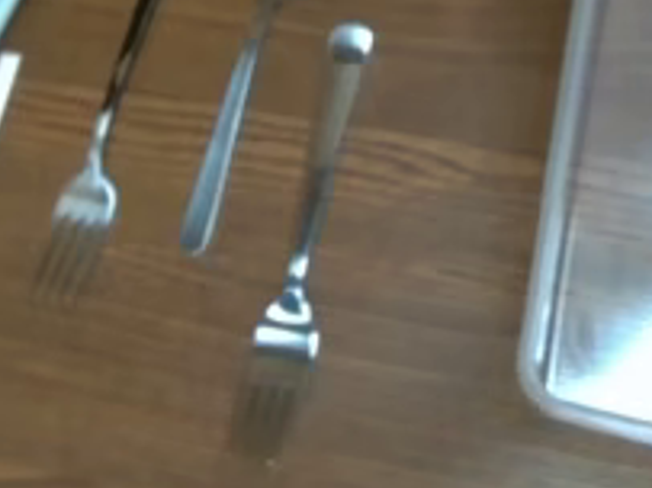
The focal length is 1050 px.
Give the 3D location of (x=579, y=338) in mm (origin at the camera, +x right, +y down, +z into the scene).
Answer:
(102, 38, 413)

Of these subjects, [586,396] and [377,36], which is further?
[377,36]

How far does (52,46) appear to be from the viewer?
1.558 ft

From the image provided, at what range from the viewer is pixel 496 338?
0.417 m

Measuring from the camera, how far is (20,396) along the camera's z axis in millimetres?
439

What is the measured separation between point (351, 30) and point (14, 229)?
16.6cm

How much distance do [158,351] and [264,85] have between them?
0.396ft

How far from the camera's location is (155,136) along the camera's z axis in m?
0.457

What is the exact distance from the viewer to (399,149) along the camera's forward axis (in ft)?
1.448

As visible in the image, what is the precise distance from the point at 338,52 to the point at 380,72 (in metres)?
0.021

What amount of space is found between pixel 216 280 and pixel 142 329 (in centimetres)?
3.5

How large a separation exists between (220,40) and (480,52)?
0.377 ft

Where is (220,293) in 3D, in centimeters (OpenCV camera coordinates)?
(-4.2, 2.0, 43.7)

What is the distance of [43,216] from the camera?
45.6 centimetres

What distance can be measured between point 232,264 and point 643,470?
0.600 feet

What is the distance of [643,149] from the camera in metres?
0.427

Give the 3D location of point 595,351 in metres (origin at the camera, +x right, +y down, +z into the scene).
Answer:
(0.108, 0.043, 0.411)

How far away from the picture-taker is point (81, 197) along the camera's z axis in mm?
456

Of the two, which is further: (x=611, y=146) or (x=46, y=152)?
(x=46, y=152)

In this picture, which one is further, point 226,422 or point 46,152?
point 46,152

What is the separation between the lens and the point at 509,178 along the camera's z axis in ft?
1.416
